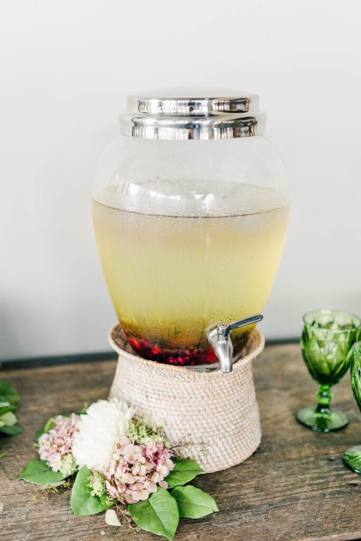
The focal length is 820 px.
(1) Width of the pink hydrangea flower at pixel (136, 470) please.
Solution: 9.9 cm.
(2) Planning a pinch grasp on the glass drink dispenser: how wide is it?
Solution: 26.0 cm.
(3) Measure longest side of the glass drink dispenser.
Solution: 37.8 cm.
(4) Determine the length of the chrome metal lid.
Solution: 19.2 cm.
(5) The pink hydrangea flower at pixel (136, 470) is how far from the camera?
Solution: 108.9 cm.
